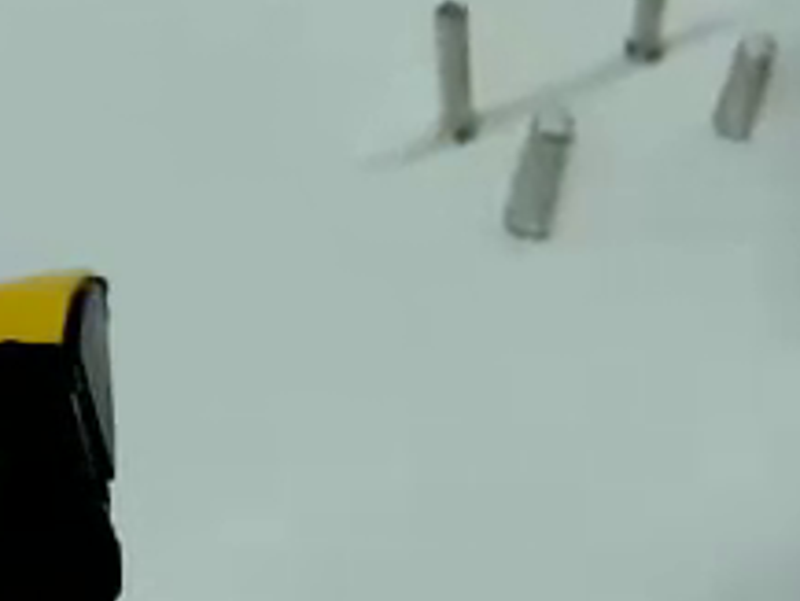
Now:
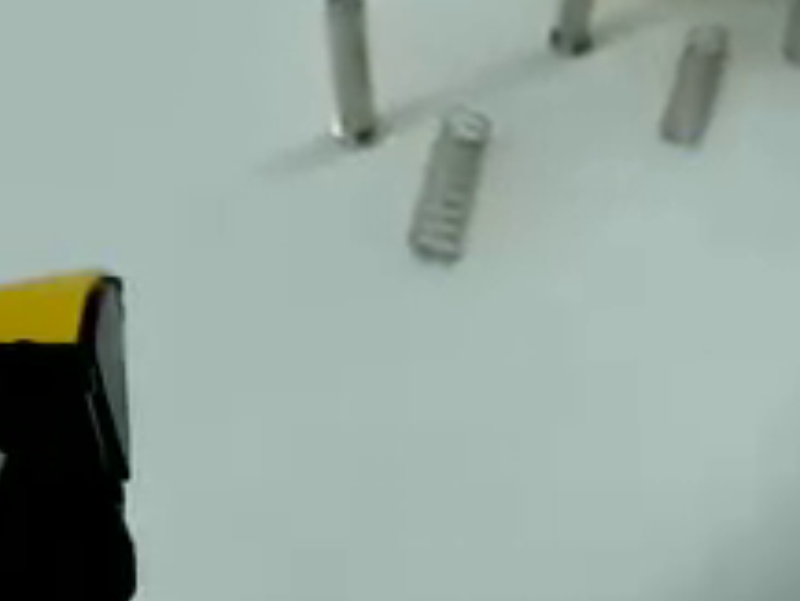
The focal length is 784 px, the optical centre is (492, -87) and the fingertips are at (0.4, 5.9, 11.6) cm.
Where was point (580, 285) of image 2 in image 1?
[653, 264]
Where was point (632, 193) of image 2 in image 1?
[704, 188]
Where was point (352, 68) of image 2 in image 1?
[456, 72]
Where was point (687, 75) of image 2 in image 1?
[739, 79]
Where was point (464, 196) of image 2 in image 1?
[551, 190]
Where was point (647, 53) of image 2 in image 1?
[712, 59]
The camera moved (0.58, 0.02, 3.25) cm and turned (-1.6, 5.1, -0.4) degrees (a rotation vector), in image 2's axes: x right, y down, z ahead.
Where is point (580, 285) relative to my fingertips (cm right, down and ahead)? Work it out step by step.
In image 1: (653, 264)
Lens distortion: large, but it mostly cancels out here
Corrected for the turn = (653, 264) rotated by (1.6, -5.1, 0.4) degrees = (578, 234)
Disparity in y = 234 - 285 = -51 px
Pixels from centre = 234 - (-87) = 321 px
Depth = (focal length * move down - pixels from centre * move ahead) / disparity = (784 * 0.02 - 321 * 3.25) / (-51) = (15.68 - 1043.25) / (-51) = -1027.57 / (-51) = 20.1 cm
Right of the camera: about 2.4 cm
Down from the camera: about 10.5 cm
Offset = (right, down, depth) - fingertips = (2.4, 10.5, 20.1) - (0.4, 5.9, 11.6) = (2.0, 4.6, 8.5) cm
Between the fingers? no
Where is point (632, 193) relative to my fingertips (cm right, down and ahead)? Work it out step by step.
In image 1: (704, 188)
Lens distortion: too large to triangulate
Depth: about 23.7 cm
Right of the camera: about 4.5 cm
Down from the camera: about 9.0 cm
Offset = (right, down, depth) - fingertips = (4.5, 9.0, 23.7) - (0.4, 5.9, 11.6) = (4.1, 3.1, 12.1) cm
Between the fingers? no
